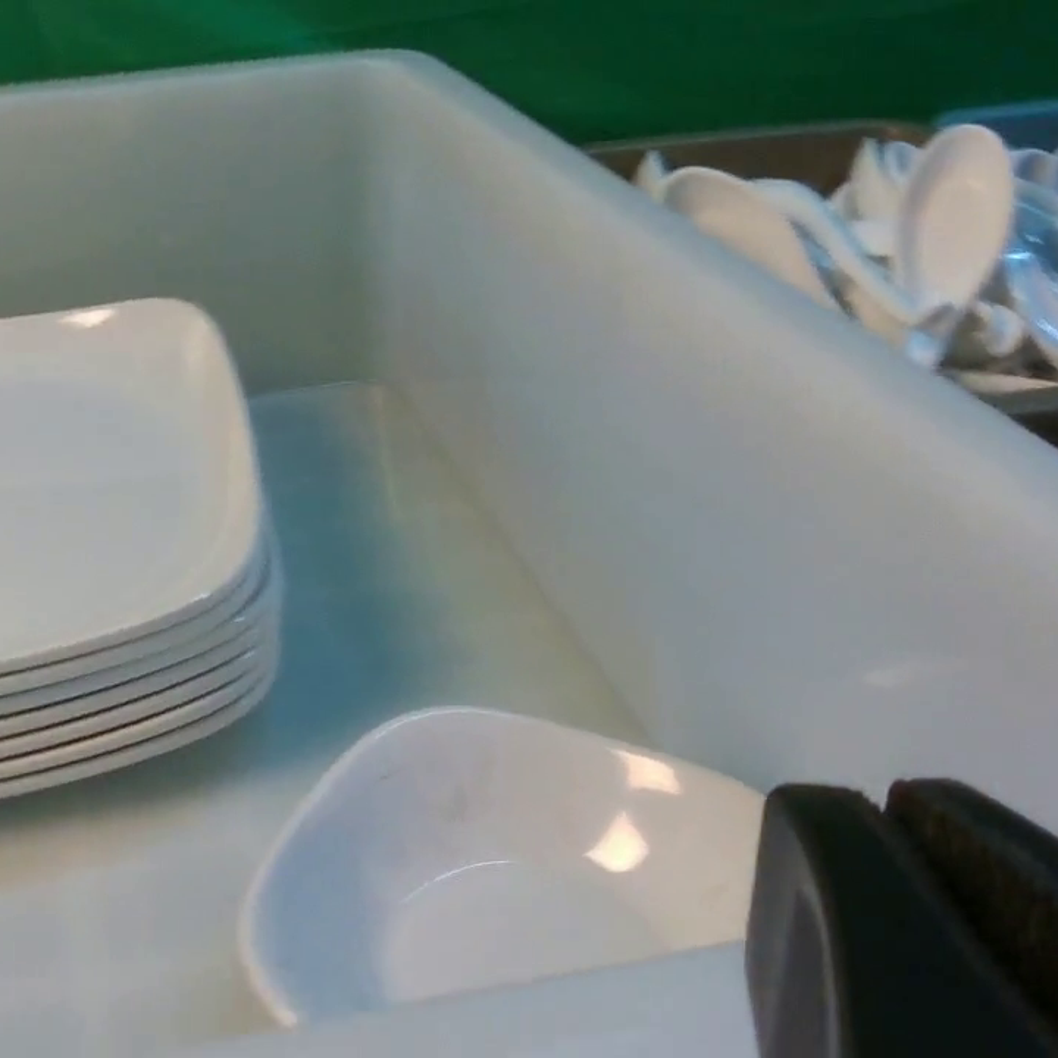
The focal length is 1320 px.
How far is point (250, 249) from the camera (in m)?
0.586
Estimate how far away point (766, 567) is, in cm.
33.0
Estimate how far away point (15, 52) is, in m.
0.566
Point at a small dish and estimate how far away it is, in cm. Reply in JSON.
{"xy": [503, 854], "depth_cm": 35.8}
